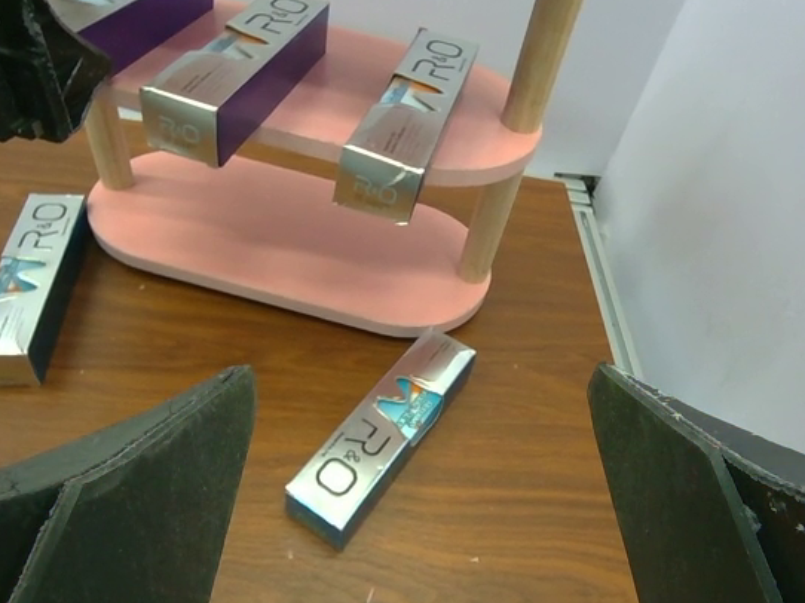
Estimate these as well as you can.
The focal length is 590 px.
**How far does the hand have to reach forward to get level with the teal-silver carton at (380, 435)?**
118 millimetres

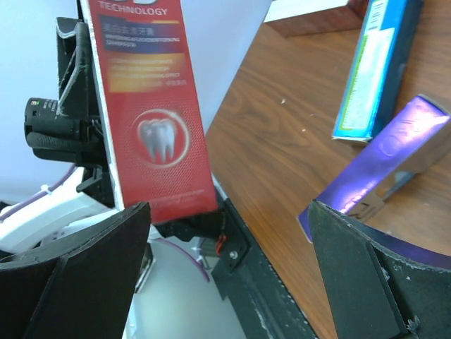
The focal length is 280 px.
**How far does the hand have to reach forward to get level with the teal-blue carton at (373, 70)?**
213 millimetres

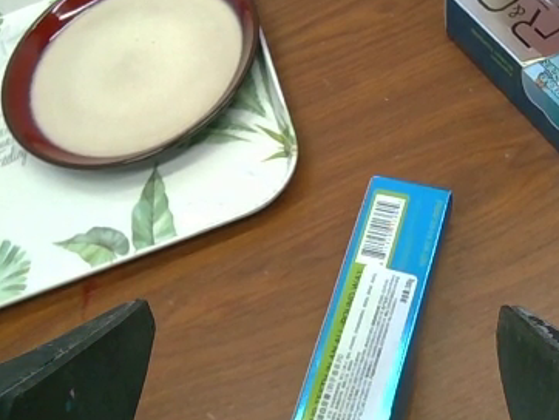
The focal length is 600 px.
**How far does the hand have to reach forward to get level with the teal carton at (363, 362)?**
69 millimetres

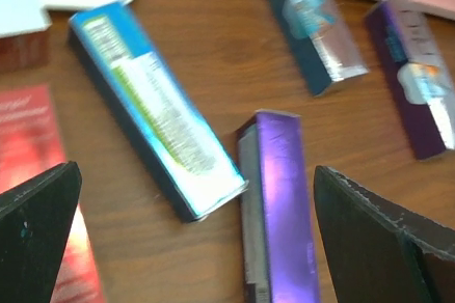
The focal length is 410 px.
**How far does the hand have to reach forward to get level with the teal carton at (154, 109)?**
128 millimetres

